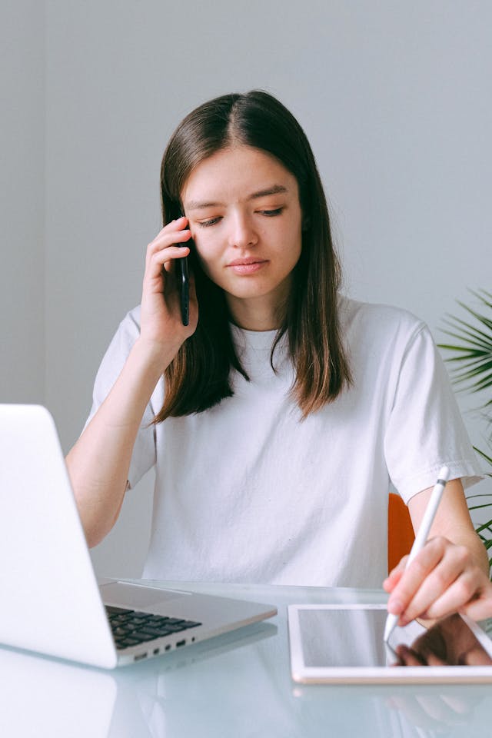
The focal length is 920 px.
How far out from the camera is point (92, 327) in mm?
3184

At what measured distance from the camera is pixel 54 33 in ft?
10.5

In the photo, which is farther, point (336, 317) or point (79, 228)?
point (79, 228)

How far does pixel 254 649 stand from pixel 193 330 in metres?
0.74

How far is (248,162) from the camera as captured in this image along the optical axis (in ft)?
4.61

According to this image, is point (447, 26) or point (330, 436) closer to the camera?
point (330, 436)

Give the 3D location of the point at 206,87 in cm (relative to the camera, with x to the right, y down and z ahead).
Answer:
(-13, -95, 312)

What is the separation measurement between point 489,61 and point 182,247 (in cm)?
178

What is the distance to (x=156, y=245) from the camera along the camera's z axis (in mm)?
1486

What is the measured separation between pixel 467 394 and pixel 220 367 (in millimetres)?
1492

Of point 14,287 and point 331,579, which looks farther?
point 14,287

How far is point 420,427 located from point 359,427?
0.11 metres

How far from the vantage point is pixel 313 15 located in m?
3.01

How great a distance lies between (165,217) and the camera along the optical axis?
1569mm

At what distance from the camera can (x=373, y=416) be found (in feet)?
4.95

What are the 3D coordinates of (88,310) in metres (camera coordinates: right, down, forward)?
(-0.54, -0.20, 3.19)

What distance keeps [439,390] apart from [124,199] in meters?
1.92

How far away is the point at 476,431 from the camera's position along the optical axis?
287 cm

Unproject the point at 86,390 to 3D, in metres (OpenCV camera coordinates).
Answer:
(-0.55, 0.07, 3.19)

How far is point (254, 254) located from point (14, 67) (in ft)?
6.43

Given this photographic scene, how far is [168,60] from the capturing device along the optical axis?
314 centimetres
